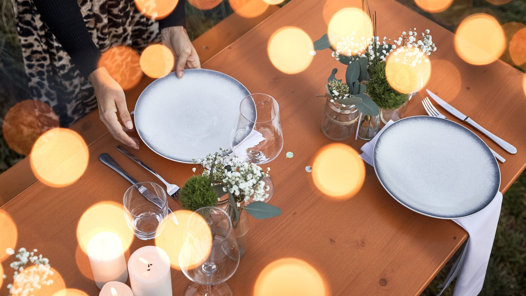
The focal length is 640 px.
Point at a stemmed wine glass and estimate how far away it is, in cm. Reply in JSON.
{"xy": [257, 132], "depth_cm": 116.5}
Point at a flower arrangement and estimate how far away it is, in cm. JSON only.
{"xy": [236, 184], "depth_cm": 104.6}
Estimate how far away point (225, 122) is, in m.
1.39
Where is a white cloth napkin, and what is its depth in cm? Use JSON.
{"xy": [473, 245], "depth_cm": 126.0}
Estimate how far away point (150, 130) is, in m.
1.36
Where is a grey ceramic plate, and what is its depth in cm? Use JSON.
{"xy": [436, 167], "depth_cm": 131.8}
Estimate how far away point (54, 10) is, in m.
1.44
